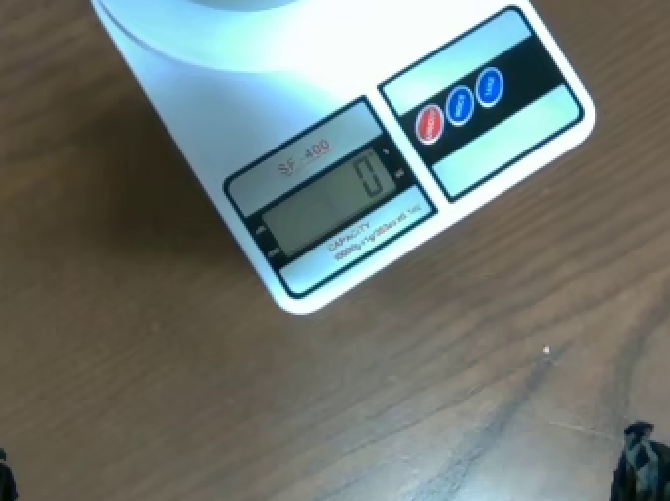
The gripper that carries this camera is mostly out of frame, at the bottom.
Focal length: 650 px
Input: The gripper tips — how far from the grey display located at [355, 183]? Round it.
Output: 17 cm.
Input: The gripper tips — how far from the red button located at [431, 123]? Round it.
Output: 19 cm.
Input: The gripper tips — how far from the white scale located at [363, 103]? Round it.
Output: 19 cm.
